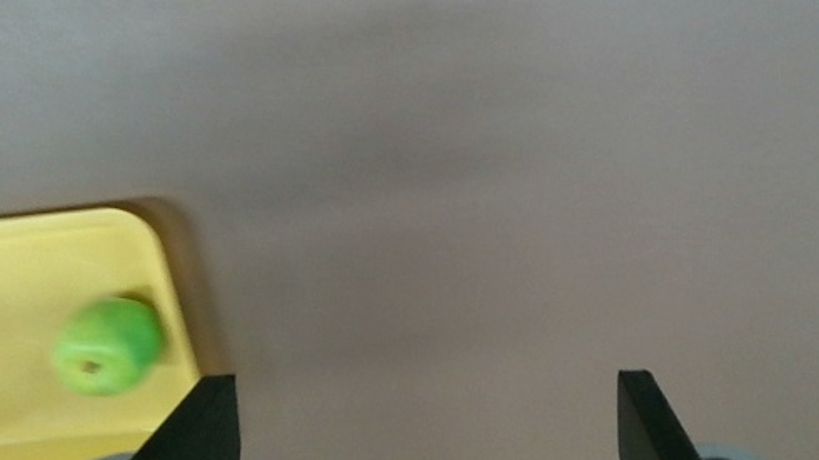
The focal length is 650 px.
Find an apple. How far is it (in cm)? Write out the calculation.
Pixel: (107, 347)
Opposite edges: (76, 315), (141, 379)
Size in pixels = sqrt((141 - 76)^2 + (379 - 315)^2) = 91 px
True size: about 7.6 cm
Depth = focal length * true size / size in pixels = 650 * 7.6 / 91 = 54.3 cm
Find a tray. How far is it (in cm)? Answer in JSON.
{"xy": [0, 280], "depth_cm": 58.4}
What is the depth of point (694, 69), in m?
0.50
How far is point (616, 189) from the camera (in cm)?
53.0
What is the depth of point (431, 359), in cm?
58.6
